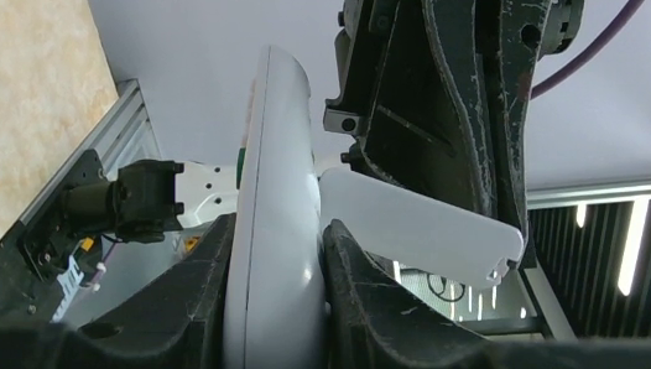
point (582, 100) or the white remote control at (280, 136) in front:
the white remote control at (280, 136)
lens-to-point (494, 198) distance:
0.17 m
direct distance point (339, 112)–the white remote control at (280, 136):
0.10 m
